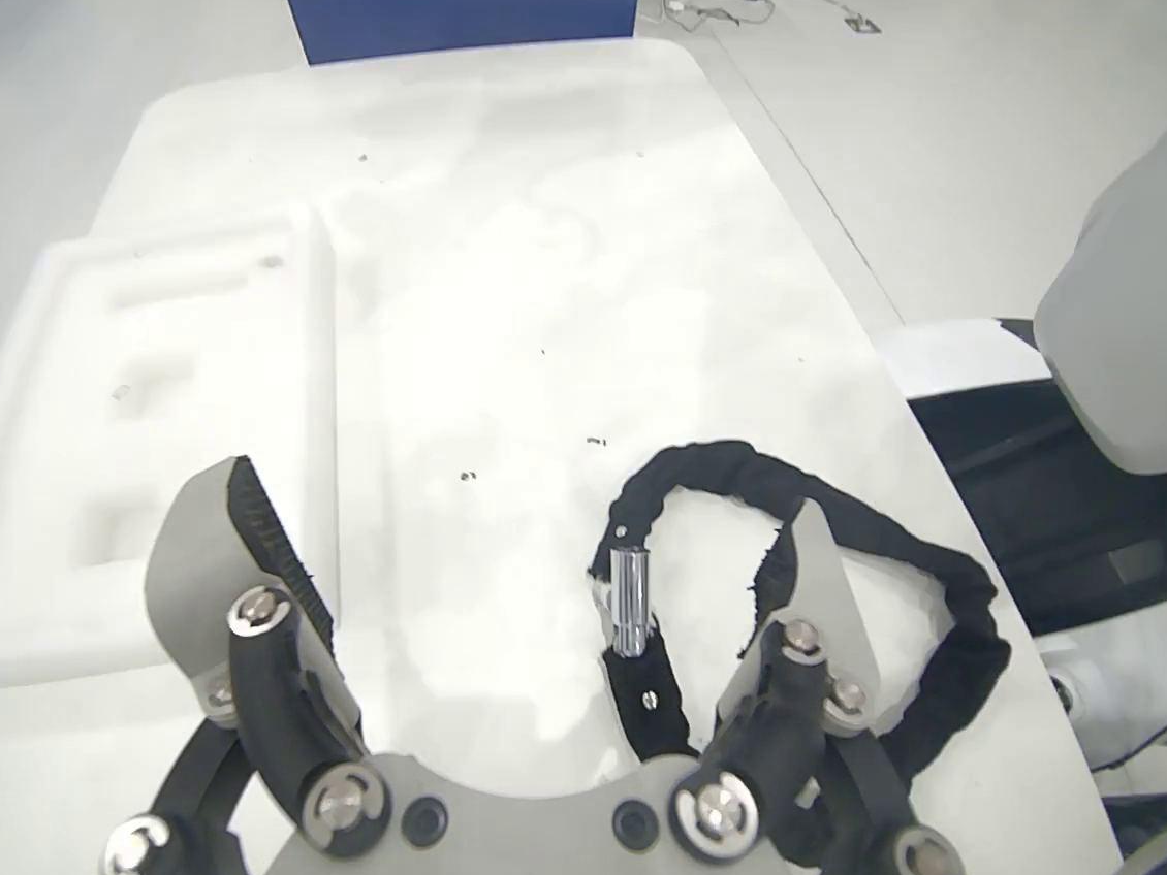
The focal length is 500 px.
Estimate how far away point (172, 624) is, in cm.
8.2
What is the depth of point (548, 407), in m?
0.316
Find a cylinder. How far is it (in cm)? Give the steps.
Location: (632, 602)
Opposite edges: (629, 548), (629, 656)
Span in the image = 656 - 548 = 108 px
True span: about 4.9 cm
Distance = focal length * true span / span in the image = 500 * 4.9 / 108 = 22.7 cm
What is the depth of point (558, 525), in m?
0.278
